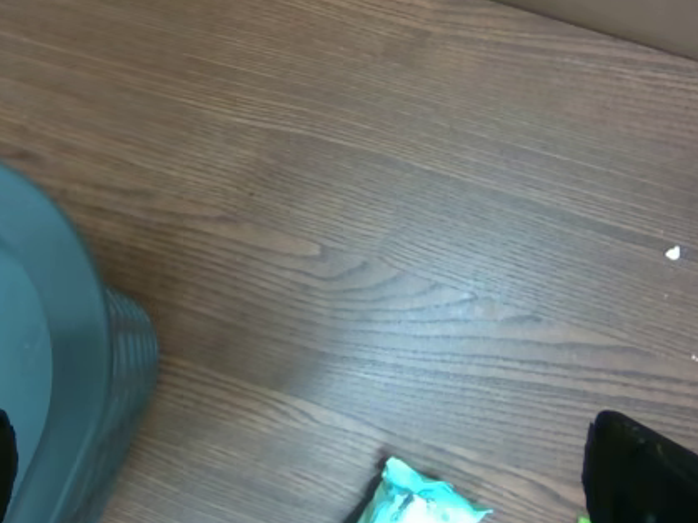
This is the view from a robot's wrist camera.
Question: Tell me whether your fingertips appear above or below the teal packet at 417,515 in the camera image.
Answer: Above

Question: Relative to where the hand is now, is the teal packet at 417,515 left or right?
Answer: Right

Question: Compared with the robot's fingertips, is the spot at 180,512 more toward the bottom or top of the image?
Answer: Bottom

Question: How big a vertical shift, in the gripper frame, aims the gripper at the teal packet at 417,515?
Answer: Down: 27.0 centimeters

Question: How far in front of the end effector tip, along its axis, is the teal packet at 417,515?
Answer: 19.2 centimeters

